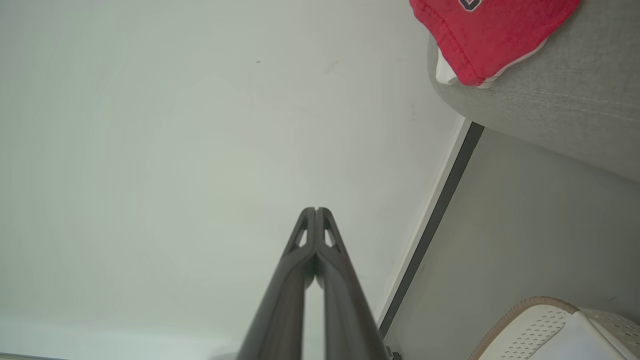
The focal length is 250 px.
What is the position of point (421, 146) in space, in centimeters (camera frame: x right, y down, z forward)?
(27.3, -14.1, 64.3)

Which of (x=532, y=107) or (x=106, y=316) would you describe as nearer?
(x=532, y=107)

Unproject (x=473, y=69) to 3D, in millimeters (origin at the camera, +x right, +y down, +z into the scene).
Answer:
(134, -113, 206)

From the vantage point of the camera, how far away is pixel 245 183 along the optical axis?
66.1 cm

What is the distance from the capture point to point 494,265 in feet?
1.86

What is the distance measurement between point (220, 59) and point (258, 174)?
10.90 inches

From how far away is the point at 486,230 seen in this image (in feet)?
1.99

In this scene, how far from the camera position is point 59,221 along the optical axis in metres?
0.68

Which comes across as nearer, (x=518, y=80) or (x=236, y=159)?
(x=518, y=80)

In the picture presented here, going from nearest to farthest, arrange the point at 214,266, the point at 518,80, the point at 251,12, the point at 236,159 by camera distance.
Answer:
1. the point at 518,80
2. the point at 251,12
3. the point at 236,159
4. the point at 214,266

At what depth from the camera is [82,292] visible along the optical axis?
2.633 ft

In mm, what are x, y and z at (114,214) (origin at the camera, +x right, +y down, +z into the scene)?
(-585, 42, 682)

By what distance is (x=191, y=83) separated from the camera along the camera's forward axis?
54.6 cm

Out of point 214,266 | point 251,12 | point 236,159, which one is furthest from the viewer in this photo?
point 214,266

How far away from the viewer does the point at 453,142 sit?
643mm

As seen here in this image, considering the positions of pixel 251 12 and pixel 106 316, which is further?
pixel 106 316

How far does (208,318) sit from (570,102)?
1059mm

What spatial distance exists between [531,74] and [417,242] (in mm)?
660

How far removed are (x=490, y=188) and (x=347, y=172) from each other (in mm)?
366

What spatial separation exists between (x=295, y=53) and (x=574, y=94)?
50.4cm

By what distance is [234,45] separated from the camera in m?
0.52

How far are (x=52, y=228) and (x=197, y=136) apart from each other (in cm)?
56.2

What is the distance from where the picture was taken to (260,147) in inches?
24.37
